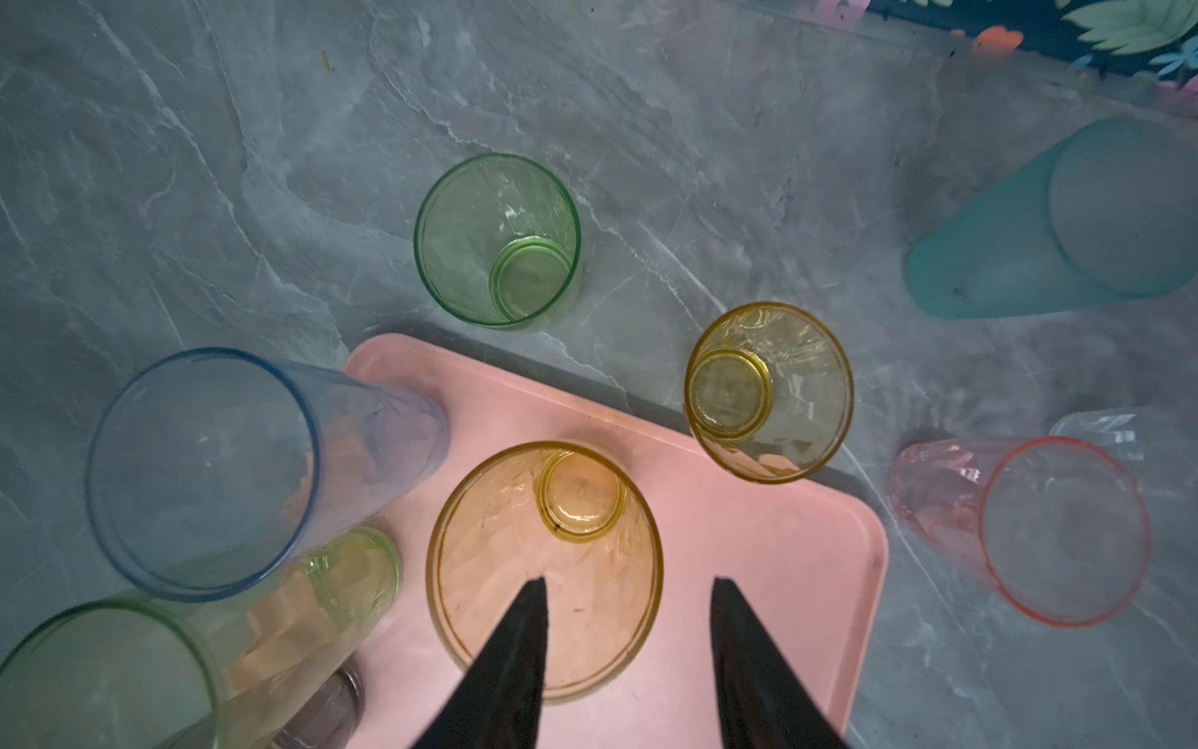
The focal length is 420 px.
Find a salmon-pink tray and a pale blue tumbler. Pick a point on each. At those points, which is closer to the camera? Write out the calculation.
Salmon-pink tray: at (792, 539), depth ≈ 28.6 cm
Pale blue tumbler: at (1075, 235), depth ≈ 19.1 cm
Depths: 19.1 < 28.6
Closer: pale blue tumbler
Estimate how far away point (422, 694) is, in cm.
27.5
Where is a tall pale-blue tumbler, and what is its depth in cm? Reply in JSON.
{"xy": [189, 490], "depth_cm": 15.6}
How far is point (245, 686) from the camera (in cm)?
15.6
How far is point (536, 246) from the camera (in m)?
0.30
